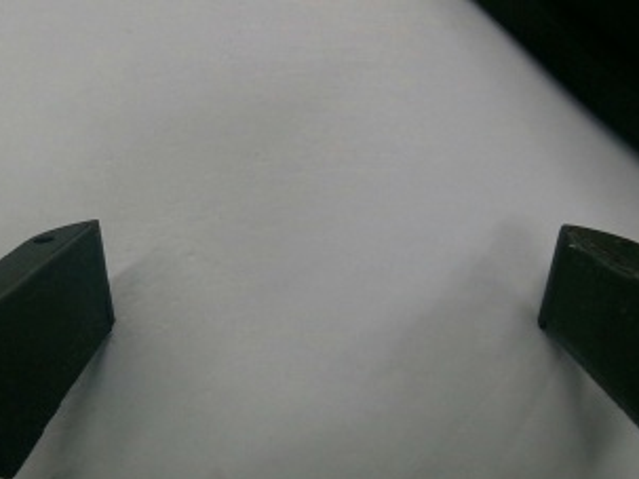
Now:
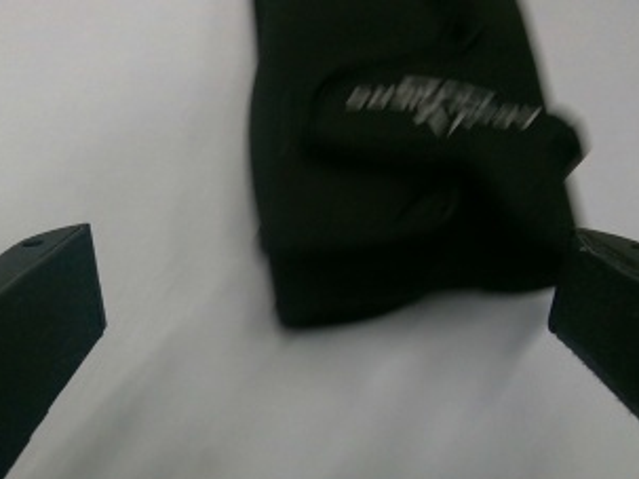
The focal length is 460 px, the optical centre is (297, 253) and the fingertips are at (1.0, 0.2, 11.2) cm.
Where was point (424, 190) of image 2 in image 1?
[603, 88]
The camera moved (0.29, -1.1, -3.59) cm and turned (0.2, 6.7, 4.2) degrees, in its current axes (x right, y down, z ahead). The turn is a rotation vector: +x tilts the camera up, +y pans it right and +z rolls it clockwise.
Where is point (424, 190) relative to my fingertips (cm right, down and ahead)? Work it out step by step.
In image 1: (603, 88)
Lens distortion: small
With the camera's turn undone = (603, 88) rotated by (-0.2, -6.7, -4.2) degrees = (519, 82)
Parallax in y = 82 - 190 = -108 px
Pixels from centre = 82 - 253 = -171 px
Depth = (focal length · move down - pixels from centre · move ahead) / parallax = (460 · (-1.1) - (-171) · (-3.59)) / (-108) = (-506 - 613.89) / (-108) = -1119.89 / (-108) = 10.4 cm
Right of the camera = (x - centre x) · depth / focal length = (424 - 297) · 10.4 / 460 = 2.9 cm
Down from the camera = (y - centre y) · depth / focal length = (190 - 253) · 10.4 / 460 = -1.4 cm
From the fingertips = (right, down, depth) - fingertips = (2.9, -1.4, 10.4) - (1.0, 0.2, 11.2) = (1.9, -1.6, -0.8) cm
Between the fingers? maybe
